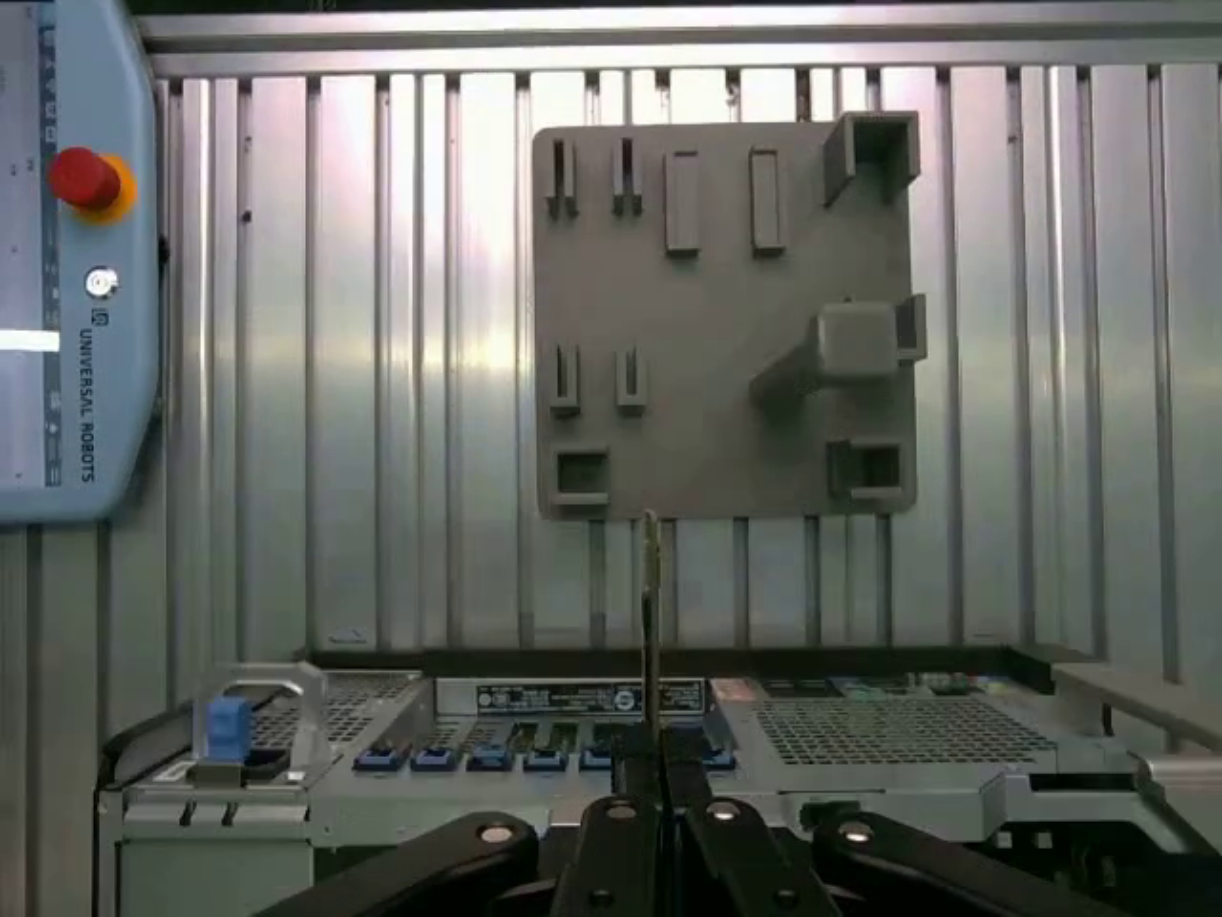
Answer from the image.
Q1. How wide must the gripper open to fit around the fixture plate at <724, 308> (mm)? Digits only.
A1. 201

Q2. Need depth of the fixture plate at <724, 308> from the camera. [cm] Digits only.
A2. 41.5

